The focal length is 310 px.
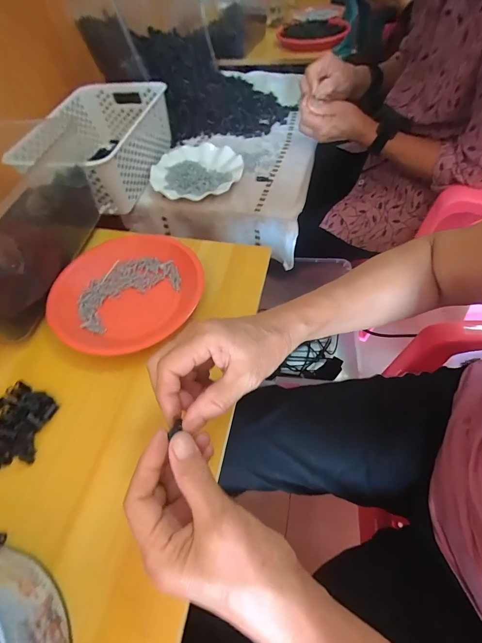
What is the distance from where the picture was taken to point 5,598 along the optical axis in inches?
8.08

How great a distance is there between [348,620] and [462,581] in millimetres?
194

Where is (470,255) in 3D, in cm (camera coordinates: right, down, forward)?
(21.8, -6.2, 29.2)

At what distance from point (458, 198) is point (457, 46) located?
0.712ft

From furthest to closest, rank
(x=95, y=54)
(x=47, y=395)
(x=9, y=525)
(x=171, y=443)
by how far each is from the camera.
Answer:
1. (x=95, y=54)
2. (x=47, y=395)
3. (x=9, y=525)
4. (x=171, y=443)

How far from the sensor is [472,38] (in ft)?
1.428

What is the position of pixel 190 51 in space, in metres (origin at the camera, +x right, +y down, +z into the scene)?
(-0.133, -0.711, 0.808)

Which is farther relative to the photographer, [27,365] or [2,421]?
[27,365]

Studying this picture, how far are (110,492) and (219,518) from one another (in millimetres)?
157

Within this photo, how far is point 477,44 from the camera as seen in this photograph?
430 millimetres

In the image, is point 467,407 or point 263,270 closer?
point 467,407

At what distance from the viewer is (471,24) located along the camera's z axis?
0.429m

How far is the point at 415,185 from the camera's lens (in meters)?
0.605

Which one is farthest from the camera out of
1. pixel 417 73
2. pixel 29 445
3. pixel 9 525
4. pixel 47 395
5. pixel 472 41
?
pixel 417 73

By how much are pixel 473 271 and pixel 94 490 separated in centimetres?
41.0

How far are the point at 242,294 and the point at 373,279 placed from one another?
0.246 metres

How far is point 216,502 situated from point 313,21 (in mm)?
1665

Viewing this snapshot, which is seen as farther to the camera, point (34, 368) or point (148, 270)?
point (148, 270)

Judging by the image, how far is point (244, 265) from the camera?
1.625 ft

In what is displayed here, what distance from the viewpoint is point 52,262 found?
16.43 inches

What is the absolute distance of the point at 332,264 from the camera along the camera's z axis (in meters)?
0.685

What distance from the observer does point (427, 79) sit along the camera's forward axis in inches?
21.51

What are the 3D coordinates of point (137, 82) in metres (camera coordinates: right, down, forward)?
(-0.222, -0.511, 0.657)
